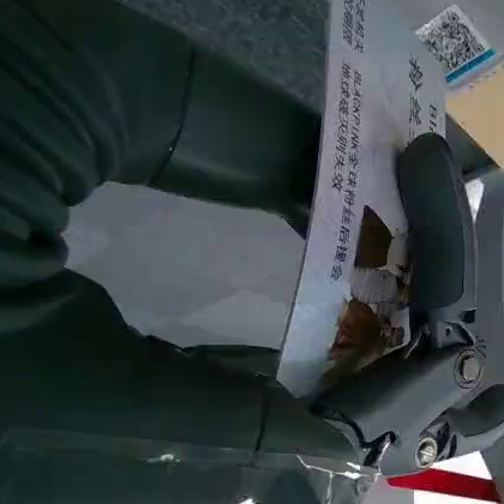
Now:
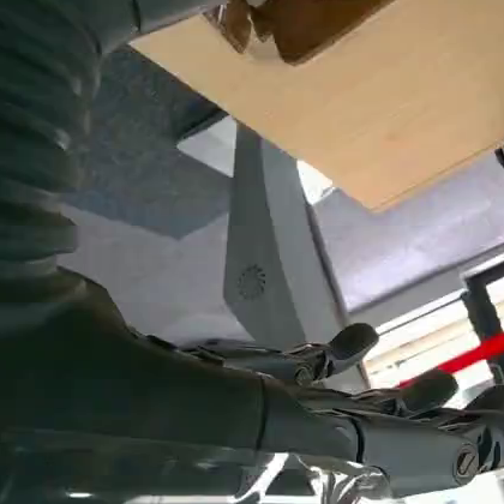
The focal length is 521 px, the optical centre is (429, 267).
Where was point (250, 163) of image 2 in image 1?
[490, 228]
